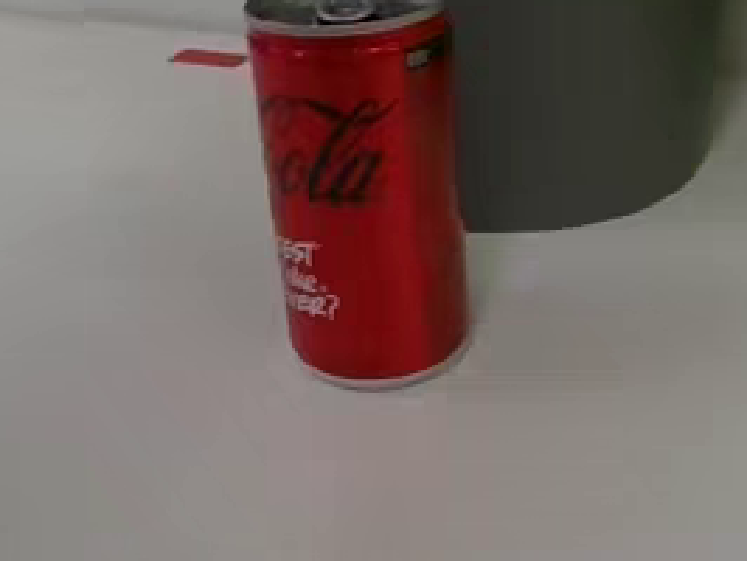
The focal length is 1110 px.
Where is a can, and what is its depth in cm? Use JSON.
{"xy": [355, 96], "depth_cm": 26.2}
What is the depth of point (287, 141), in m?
0.273
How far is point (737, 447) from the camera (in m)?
0.268
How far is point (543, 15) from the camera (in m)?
0.339
